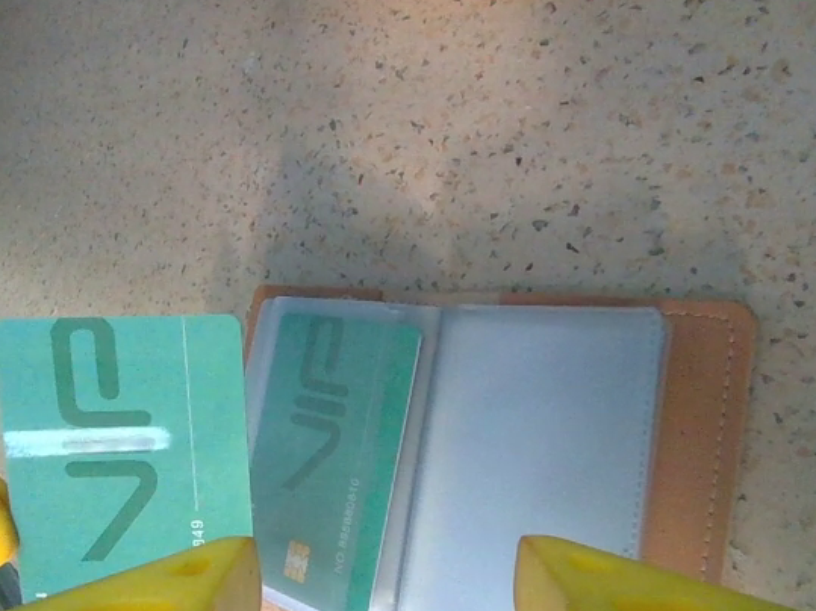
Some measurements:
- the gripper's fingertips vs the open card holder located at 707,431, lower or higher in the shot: lower
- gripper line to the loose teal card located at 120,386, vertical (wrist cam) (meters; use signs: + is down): -0.004
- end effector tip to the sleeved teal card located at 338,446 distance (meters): 0.084
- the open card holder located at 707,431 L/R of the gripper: right
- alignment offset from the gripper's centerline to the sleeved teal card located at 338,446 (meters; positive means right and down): [-0.013, 0.032]
